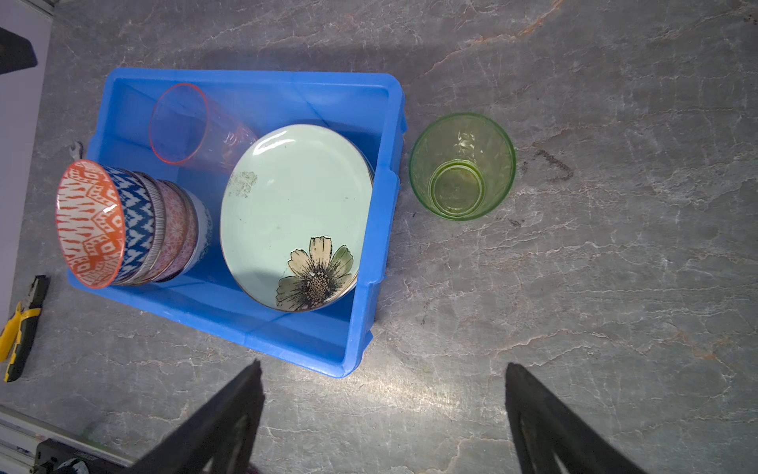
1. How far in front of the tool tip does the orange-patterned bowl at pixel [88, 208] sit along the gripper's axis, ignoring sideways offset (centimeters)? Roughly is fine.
Roughly 21 centimeters.
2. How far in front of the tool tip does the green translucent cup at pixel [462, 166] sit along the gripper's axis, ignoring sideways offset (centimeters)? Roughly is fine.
Roughly 24 centimeters.
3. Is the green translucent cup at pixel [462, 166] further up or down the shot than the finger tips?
In the shot, the green translucent cup at pixel [462, 166] appears further up.
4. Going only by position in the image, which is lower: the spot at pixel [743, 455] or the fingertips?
The spot at pixel [743, 455] is lower in the image.
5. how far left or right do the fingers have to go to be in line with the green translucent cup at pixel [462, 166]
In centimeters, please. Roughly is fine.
9 centimeters to the right, approximately.
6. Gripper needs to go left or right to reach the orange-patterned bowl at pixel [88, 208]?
Left, judging by the image.
